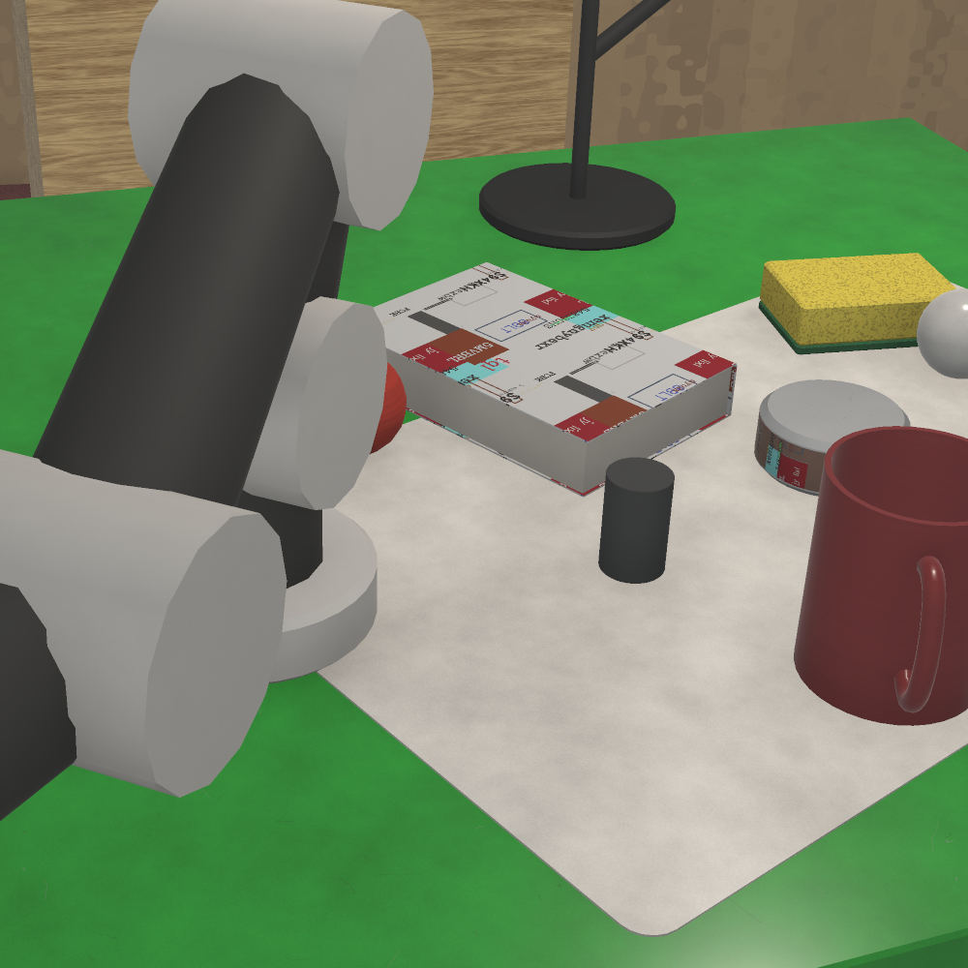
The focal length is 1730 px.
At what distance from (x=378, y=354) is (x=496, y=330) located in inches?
10.50

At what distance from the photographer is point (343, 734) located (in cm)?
77.5

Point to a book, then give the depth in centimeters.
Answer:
(549, 376), 100.5 centimeters

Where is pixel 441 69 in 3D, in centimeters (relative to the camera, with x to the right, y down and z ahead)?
(-6.6, -65.5, 273.2)

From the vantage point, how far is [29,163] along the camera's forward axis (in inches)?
108.71

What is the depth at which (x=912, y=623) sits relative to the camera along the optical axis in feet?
2.510

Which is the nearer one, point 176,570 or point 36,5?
point 176,570

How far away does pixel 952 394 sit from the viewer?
108.1 cm

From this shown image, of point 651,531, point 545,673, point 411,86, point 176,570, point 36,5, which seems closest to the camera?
point 176,570

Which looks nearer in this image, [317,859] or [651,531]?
[317,859]

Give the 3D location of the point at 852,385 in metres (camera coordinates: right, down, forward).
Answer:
(0.215, -0.057, 1.009)

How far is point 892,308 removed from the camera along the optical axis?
1118mm

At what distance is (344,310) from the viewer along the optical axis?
75.0 centimetres

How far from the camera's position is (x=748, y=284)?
3.997 ft

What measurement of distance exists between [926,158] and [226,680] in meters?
1.052

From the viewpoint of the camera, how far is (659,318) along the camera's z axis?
116.3cm

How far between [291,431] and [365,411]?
7.2cm

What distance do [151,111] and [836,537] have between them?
35.2 cm

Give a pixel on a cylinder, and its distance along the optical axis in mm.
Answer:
[636, 520], 866 mm
